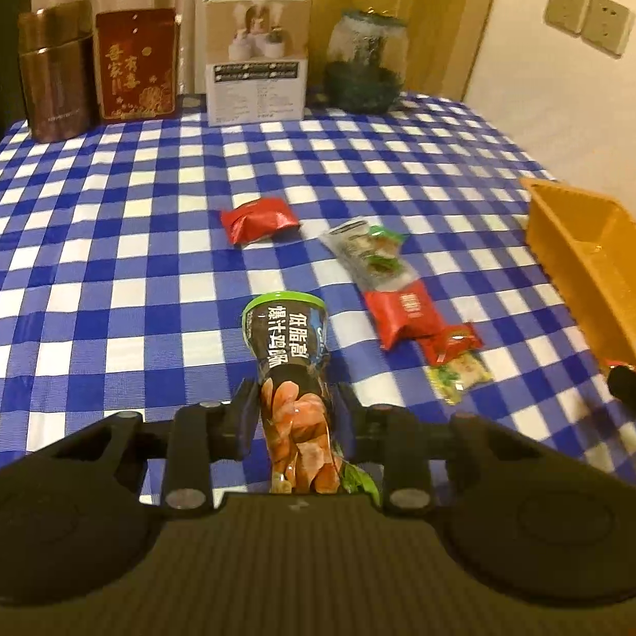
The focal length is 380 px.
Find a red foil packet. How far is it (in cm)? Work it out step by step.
Pixel: (258, 219)
Opposite edges: (224, 230), (293, 210)
Span in pixels = √((293 - 224)² + (230 - 210)²) = 72 px
Actual span ≈ 6.2 cm
Distance from the camera = focal length × actual span / span in pixels = 380 × 6.2 / 72 = 32.7 cm
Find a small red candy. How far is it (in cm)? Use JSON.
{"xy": [451, 342], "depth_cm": 25.3}
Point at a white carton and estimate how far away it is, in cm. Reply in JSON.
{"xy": [256, 56], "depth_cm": 41.6}
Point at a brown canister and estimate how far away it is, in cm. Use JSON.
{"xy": [56, 72], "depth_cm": 35.7}
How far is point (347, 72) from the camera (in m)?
0.49
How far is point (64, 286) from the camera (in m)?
0.27
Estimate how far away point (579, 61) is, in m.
0.39
